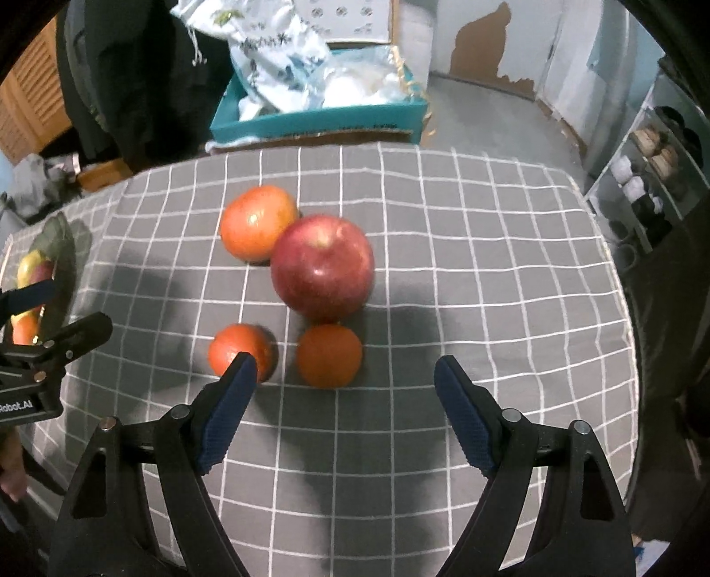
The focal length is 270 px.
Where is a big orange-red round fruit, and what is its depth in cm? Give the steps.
Pixel: (258, 222)
Opposite edges: (232, 255), (280, 187)
Size in the image = sqrt((280 - 232)**2 + (255 - 187)**2) = 83 px
True size ~ 6.3 cm
Depth = focal length * true size / size in the image = 270 * 6.3 / 83 = 20.5 cm
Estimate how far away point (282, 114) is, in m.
0.34
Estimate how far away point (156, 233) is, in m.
0.24
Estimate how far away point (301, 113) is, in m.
0.35
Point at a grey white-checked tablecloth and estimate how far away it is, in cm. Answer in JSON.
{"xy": [444, 266], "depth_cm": 22.4}
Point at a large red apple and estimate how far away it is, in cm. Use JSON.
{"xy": [323, 268], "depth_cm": 15.9}
